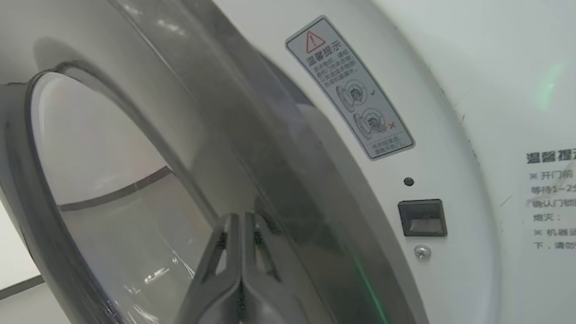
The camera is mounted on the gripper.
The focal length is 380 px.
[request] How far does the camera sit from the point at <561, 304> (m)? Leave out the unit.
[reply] 0.164
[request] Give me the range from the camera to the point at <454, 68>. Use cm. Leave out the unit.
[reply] 14.9
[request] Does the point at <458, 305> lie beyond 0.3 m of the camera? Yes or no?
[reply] No.
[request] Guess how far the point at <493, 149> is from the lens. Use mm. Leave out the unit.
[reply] 153
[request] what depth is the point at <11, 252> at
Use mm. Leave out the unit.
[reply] 1341
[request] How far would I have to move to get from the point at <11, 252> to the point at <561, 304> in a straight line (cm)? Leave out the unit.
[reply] 171.1
